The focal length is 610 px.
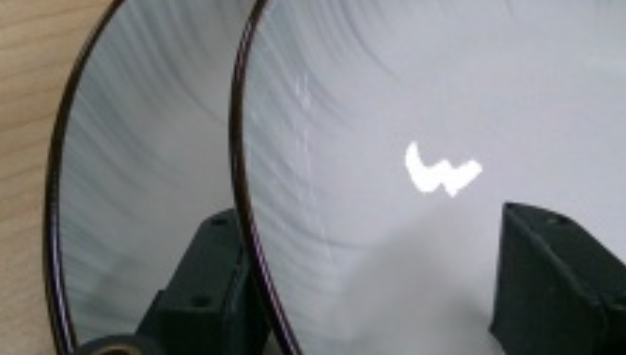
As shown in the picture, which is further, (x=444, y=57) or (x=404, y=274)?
(x=444, y=57)

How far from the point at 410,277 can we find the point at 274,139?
1.51 inches

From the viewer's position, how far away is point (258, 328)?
3.51 inches

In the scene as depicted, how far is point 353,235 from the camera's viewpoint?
11.9cm

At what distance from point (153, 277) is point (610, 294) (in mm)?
67

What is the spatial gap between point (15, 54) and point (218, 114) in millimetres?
56

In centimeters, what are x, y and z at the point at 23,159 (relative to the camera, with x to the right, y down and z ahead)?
(-6.2, -0.4, 13.3)

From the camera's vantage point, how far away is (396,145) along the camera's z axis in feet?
0.462

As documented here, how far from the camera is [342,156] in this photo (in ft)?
0.420

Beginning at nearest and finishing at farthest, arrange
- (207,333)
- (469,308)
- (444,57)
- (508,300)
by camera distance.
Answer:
(207,333)
(508,300)
(469,308)
(444,57)

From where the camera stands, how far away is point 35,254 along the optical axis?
0.122 m

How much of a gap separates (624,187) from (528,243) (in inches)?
3.46

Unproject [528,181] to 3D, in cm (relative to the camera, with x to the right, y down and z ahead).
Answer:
(5.5, 0.1, 15.3)

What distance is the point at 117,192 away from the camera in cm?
9.7

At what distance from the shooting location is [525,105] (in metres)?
0.165

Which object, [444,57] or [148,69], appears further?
[444,57]

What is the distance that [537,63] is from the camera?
0.171 meters

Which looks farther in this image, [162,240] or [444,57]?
[444,57]

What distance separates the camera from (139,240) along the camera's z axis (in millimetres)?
99

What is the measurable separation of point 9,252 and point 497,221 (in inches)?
4.09

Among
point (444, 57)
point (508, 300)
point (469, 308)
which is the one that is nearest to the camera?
point (508, 300)

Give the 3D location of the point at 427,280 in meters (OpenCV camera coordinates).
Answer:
(0.023, 0.021, 0.120)

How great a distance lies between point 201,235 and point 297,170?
0.097 ft
